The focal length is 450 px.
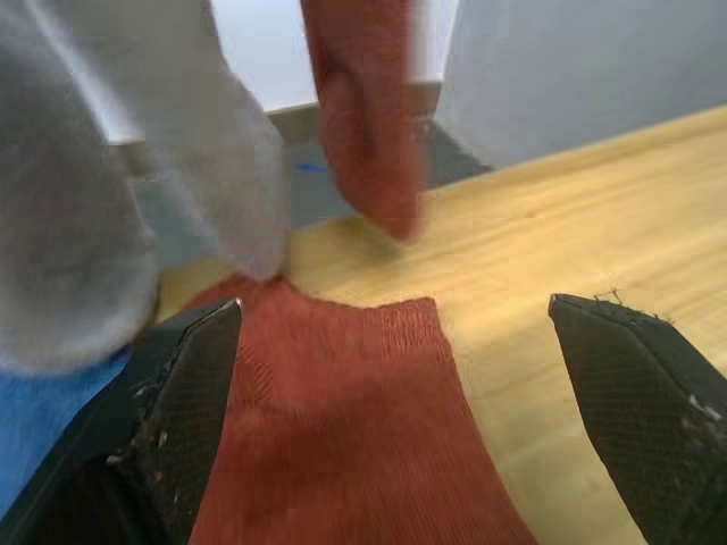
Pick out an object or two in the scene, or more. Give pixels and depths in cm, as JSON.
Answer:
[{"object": "rust red sock", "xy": [340, 432], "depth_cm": 13.3}]

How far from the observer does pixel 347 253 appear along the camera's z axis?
17.2 centimetres

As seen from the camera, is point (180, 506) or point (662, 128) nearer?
point (180, 506)

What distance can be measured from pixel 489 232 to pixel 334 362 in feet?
0.258

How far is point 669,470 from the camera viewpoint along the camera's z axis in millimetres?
66

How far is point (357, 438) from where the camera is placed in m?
0.132

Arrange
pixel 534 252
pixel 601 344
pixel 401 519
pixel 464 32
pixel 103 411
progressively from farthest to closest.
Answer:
pixel 464 32, pixel 534 252, pixel 401 519, pixel 601 344, pixel 103 411

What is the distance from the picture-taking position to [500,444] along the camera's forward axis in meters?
0.131

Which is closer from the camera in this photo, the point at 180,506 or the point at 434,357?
the point at 180,506

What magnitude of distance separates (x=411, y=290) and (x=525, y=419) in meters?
0.058

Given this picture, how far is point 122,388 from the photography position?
0.065 m

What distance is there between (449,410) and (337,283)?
6.0cm

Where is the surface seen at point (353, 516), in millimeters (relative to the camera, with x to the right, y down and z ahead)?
(-2, 66, 119)

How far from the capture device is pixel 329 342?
0.495 feet

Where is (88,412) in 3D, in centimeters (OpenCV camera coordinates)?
(-3.8, 2.0, 6.1)

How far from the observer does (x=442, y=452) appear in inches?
5.14

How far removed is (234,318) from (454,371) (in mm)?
80

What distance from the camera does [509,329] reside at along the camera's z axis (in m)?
0.153
